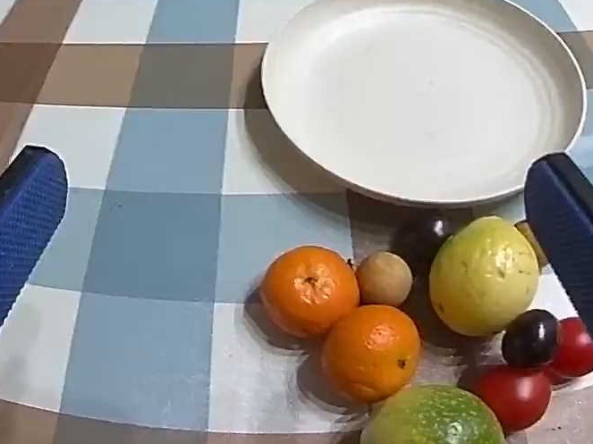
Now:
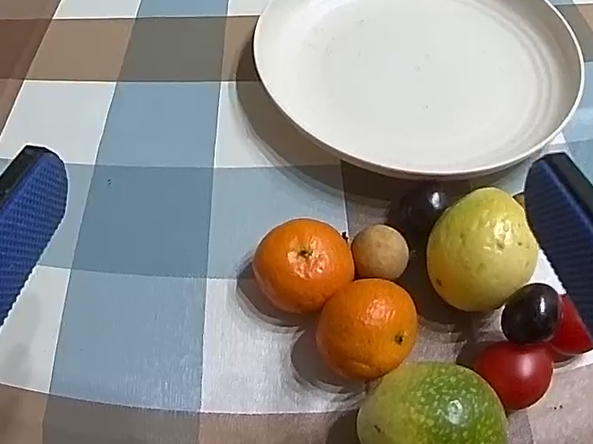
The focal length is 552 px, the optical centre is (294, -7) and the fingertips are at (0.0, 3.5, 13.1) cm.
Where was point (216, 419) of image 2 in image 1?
[224, 438]
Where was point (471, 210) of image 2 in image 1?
[474, 238]
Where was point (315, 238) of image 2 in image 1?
[321, 265]
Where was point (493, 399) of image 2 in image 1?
[492, 421]
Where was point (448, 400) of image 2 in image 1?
[449, 422]
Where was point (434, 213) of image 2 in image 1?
[437, 241]
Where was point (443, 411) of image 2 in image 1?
[443, 432]
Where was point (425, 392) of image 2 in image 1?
[427, 415]
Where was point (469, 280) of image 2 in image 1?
[470, 307]
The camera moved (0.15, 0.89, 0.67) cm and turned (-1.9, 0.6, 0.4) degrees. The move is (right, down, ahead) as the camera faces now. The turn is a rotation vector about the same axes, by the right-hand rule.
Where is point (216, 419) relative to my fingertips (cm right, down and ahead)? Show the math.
Match in image 1: (224, 438)
Lens distortion: too large to triangulate
Depth: about 21.4 cm
Right of the camera: about -3.9 cm
Down from the camera: about 21.5 cm
From the fingertips = (right, down, depth) - fingertips = (-3.9, 21.5, 21.4) - (0.0, 3.5, 13.1) = (-3.9, 18.0, 8.3) cm
Between the fingers? no
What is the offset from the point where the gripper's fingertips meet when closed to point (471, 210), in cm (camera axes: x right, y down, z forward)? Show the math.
Match in image 1: (474, 238)
Lens distortion: too large to triangulate
Depth: about 25.7 cm
Right of the camera: about 9.1 cm
Down from the camera: about 11.2 cm
From the fingertips = (right, down, depth) - fingertips = (9.1, 11.2, 25.7) - (0.0, 3.5, 13.1) = (9.1, 7.7, 12.6) cm
Between the fingers? no
